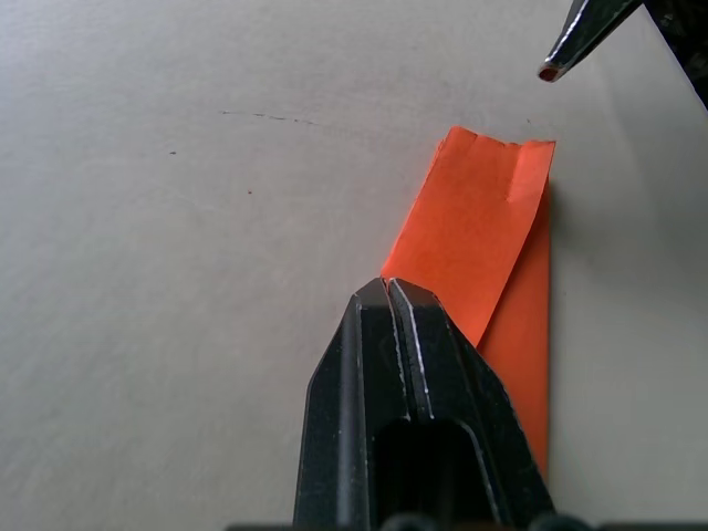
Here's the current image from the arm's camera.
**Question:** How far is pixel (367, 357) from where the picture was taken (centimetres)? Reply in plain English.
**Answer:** The distance between the lens and pixel (367, 357) is 6.7 cm.

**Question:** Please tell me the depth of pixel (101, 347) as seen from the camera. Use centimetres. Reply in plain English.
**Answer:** Along the camera's viewing axis, pixel (101, 347) is 8.8 cm out.

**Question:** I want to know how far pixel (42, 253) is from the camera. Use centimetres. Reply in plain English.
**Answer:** The range from the camera to pixel (42, 253) is 9.8 cm.

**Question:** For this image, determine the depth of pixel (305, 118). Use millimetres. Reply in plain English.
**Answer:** The distance from the camera to pixel (305, 118) is 137 mm.

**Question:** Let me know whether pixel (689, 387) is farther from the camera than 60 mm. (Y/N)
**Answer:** Y

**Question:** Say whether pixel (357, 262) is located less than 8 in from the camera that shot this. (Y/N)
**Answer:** Y

